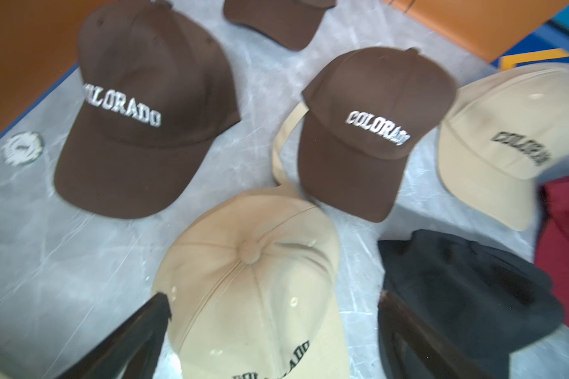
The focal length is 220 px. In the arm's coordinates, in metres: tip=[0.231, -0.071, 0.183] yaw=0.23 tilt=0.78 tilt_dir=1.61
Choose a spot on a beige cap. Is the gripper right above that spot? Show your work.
Beige cap: pixel (518, 121)
Where the gripper would land: (259, 283)
Error right in the image ≈ 0.359 m
Error up in the image ≈ 0.179 m
Image right, in the arm's axes = (cos(yaw), sin(yaw)) = (cos(0.23), sin(0.23)) = (0.974, 0.228)
Image up, in the arm's axes = (-sin(yaw), cos(yaw)) = (-0.228, 0.974)
Move = error right × image right + error up × image up = 0.359 × (0.974, 0.228) + 0.179 × (-0.228, 0.974) = (0.309, 0.256) m
Target = tip + move = (0.231, -0.071) + (0.309, 0.256) = (0.540, 0.185) m
Distance to move = √(0.309² + 0.256²) = 0.401 m
Lined up (within 0.02 m)? 0.401 ≥ 0.02, so no
